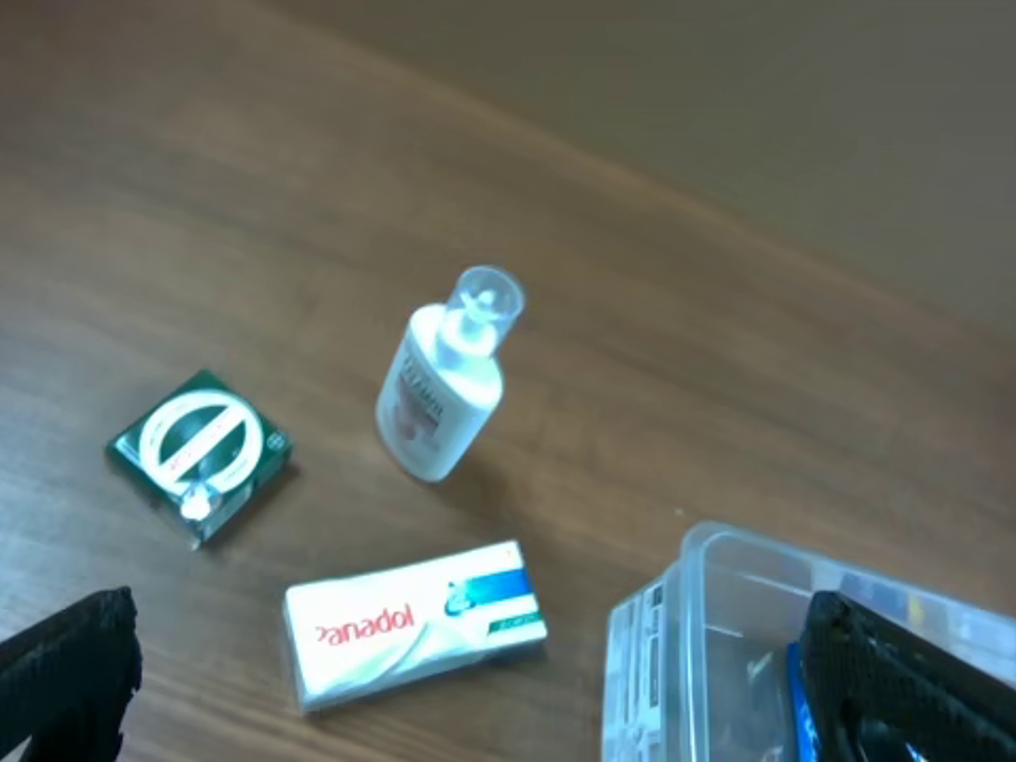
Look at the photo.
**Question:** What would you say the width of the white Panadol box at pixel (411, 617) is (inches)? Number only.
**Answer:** 2.0

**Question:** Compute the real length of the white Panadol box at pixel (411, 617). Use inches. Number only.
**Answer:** 4.7

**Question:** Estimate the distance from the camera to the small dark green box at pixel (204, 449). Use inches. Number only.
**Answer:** 13.1

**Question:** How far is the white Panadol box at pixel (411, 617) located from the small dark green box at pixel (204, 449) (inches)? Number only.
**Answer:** 5.0

